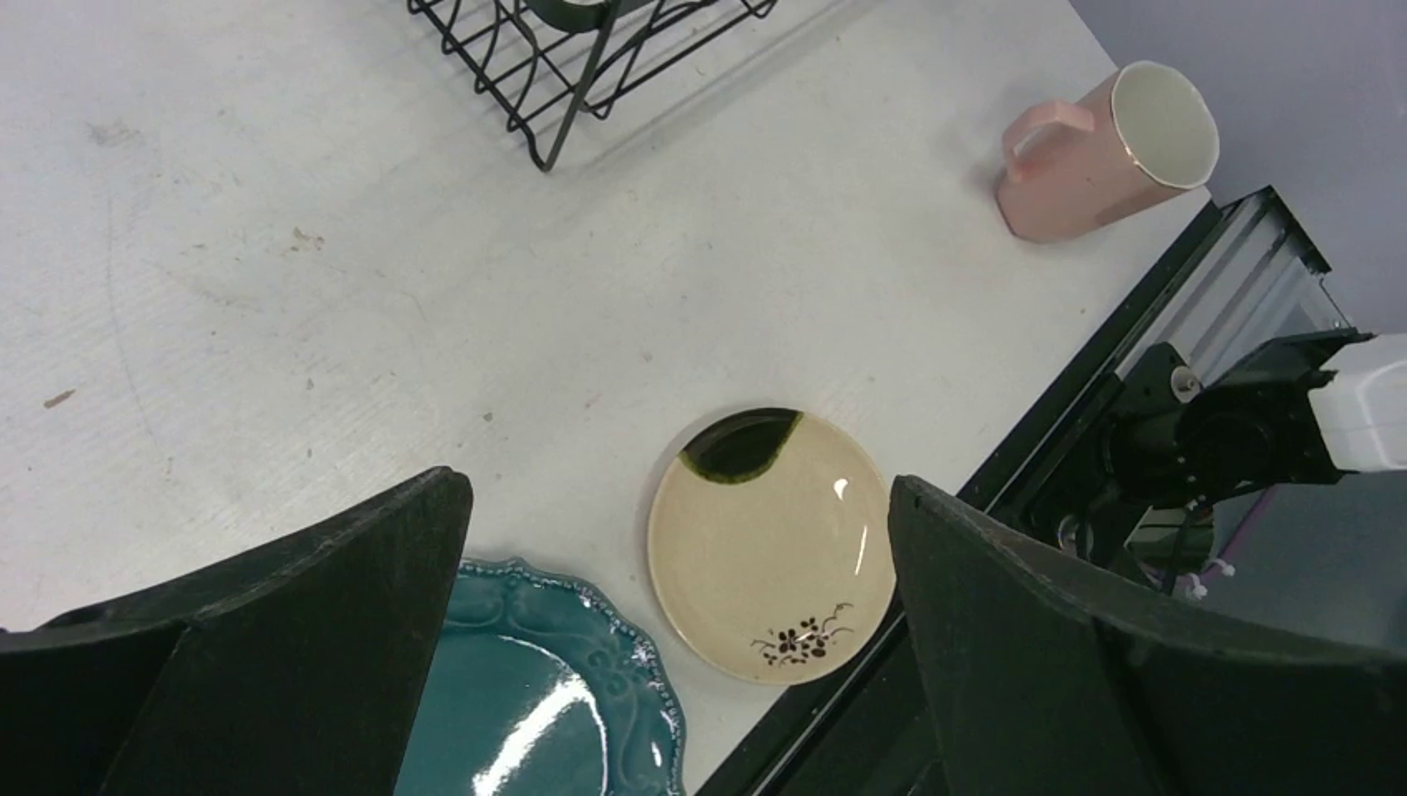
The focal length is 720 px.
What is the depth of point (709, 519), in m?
0.401
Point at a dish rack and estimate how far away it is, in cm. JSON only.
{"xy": [520, 40], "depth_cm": 41.3}
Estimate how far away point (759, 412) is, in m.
0.409
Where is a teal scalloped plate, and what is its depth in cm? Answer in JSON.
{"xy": [550, 717], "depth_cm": 35.4}
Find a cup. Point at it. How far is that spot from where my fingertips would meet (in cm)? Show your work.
Where the fingertips would meet: pixel (674, 488), depth: about 14.9 cm
Cup: pixel (1110, 153), depth: about 41.2 cm
Forward = object depth - fingertip depth = 41.2 - 14.9 = 26.3 cm
Right of the fingertips: about 24.3 cm
Down from the fingertips: about -16.4 cm
Straight-line distance = sqrt(forward^2 + right^2 + down^2) = sqrt(26.3^2 + 24.3^2 + (-16.4)^2) = 39.4 cm
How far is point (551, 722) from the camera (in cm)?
35.4
